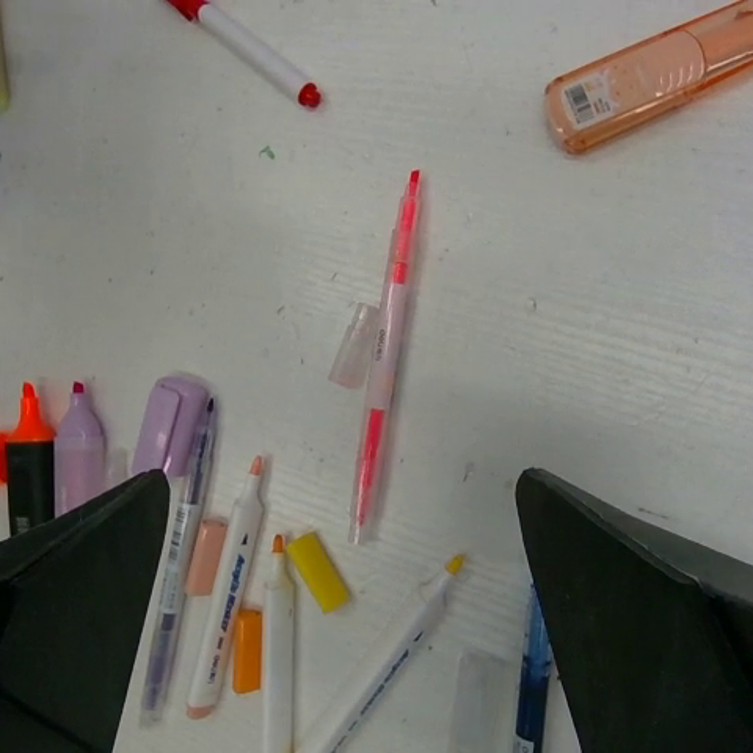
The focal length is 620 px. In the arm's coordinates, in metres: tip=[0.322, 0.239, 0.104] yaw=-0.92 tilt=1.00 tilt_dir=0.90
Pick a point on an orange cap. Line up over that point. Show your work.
Orange cap: pixel (248, 634)
Going straight down, the gripper lands at: (430, 449)
Error right in the picture ≈ -0.074 m
Error up in the picture ≈ -0.076 m
Picture right, in the arm's axes = (cos(yaw), sin(yaw)) = (cos(-0.92), sin(-0.92)) = (0.606, -0.796)
Picture up, in the arm's axes = (-sin(yaw), cos(yaw)) = (0.796, 0.606)
Move = error right * picture right + error up * picture up = -0.074 * (0.606, -0.796) + (-0.076) * (0.796, 0.606) = (-0.105, 0.013) m
Target = tip + move = (0.322, 0.239) + (-0.105, 0.013) = (0.217, 0.252) m
Distance to move = sqrt((-0.105)^2 + 0.013^2) = 0.106 m
Lined up to begin with (within 0.02 m)? 0.106 >= 0.02, so no
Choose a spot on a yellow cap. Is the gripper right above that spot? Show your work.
Yellow cap: pixel (308, 552)
Going straight down, the gripper lands at: (430, 449)
Error right in the picture ≈ -0.047 m
Error up in the picture ≈ -0.041 m
Picture right, in the arm's axes = (cos(yaw), sin(yaw)) = (cos(-0.92), sin(-0.92)) = (0.606, -0.796)
Picture up, in the arm's axes = (-sin(yaw), cos(yaw)) = (0.796, 0.606)
Move = error right * picture right + error up * picture up = -0.047 * (0.606, -0.796) + (-0.041) * (0.796, 0.606) = (-0.061, 0.013) m
Target = tip + move = (0.322, 0.239) + (-0.061, 0.013) = (0.261, 0.252) m
Distance to move = sqrt((-0.061)^2 + 0.013^2) = 0.062 m
Lined up (within 0.02 m)? 0.062 >= 0.02, so no
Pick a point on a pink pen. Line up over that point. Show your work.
Pink pen: pixel (399, 270)
Going straight down, the gripper lands at: (430, 449)
Error right in the picture ≈ -0.009 m
Error up in the picture ≈ 0.067 m
Picture right, in the arm's axes = (cos(yaw), sin(yaw)) = (cos(-0.92), sin(-0.92)) = (0.606, -0.796)
Picture up, in the arm's axes = (-sin(yaw), cos(yaw)) = (0.796, 0.606)
Move = error right * picture right + error up * picture up = -0.009 * (0.606, -0.796) + 0.067 * (0.796, 0.606) = (0.048, 0.048) m
Target = tip + move = (0.322, 0.239) + (0.048, 0.048) = (0.370, 0.287) m
Distance to move = sqrt(0.048^2 + 0.048^2) = 0.068 m
Lined up to begin with (within 0.02 m)? 0.068 >= 0.02, so no
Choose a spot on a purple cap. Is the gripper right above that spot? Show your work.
Purple cap: pixel (174, 408)
Going straight down, the gripper lands at: (430, 449)
Error right in the picture ≈ -0.102 m
Error up in the picture ≈ 0.016 m
Picture right, in the arm's axes = (cos(yaw), sin(yaw)) = (cos(-0.92), sin(-0.92)) = (0.606, -0.796)
Picture up, in the arm's axes = (-sin(yaw), cos(yaw)) = (0.796, 0.606)
Move = error right * picture right + error up * picture up = -0.102 * (0.606, -0.796) + 0.016 * (0.796, 0.606) = (-0.049, 0.091) m
Target = tip + move = (0.322, 0.239) + (-0.049, 0.091) = (0.273, 0.330) m
Distance to move = sqrt((-0.049)^2 + 0.091^2) = 0.103 m
Lined up (within 0.02 m)? 0.103 >= 0.02, so no
